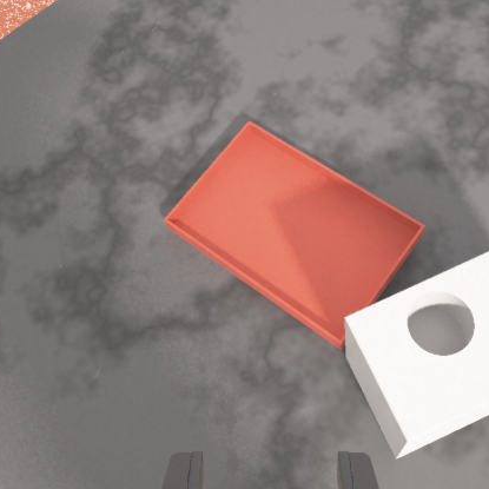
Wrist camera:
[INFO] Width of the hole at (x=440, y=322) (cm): 2.7
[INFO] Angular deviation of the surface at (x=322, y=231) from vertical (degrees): 90
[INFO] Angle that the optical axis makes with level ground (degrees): 66
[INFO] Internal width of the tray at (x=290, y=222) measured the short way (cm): 7.7
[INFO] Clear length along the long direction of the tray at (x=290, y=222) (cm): 11.9
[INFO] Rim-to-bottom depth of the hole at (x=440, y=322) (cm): 2.5
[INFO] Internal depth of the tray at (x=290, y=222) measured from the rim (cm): 1.0
